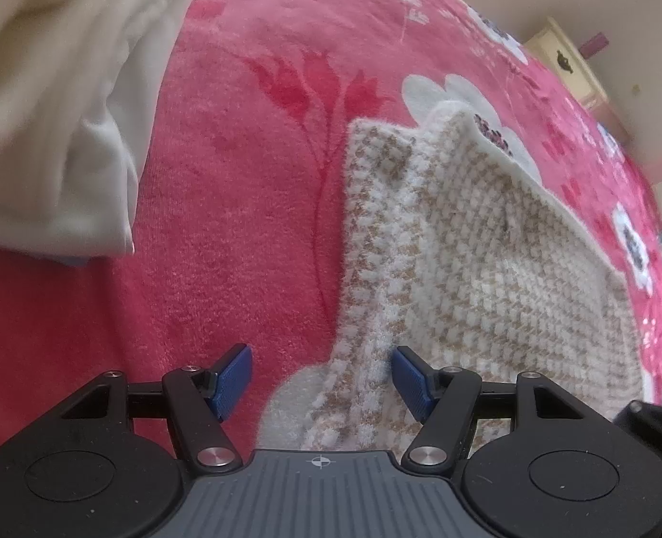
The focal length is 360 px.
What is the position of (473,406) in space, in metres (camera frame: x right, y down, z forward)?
(0.037, 0.036, 0.084)

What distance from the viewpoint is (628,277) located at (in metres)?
0.54

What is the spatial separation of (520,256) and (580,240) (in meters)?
0.10

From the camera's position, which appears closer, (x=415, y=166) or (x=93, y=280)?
(x=93, y=280)

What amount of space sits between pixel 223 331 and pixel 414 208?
0.400ft

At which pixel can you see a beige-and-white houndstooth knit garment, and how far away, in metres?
(464, 259), 0.218 metres

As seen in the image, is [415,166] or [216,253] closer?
[216,253]

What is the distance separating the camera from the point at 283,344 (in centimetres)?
17.9

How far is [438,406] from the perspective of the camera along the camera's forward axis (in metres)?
0.08

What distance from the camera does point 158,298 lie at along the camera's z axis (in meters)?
0.15

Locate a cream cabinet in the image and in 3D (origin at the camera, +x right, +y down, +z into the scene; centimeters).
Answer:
(565,63), at (101.0, -88.4, 110.3)

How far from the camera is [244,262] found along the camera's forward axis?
18.3 centimetres

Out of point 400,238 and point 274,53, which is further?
point 274,53

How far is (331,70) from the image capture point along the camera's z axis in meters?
0.27

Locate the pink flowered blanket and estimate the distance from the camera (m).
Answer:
(235, 192), 0.194 m

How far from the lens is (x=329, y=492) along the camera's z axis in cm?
5.1

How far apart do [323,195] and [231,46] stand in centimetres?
14.6

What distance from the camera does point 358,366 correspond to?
169mm

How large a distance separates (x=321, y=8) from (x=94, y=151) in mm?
317

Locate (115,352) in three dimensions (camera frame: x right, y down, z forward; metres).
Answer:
(-0.095, 0.037, 0.135)
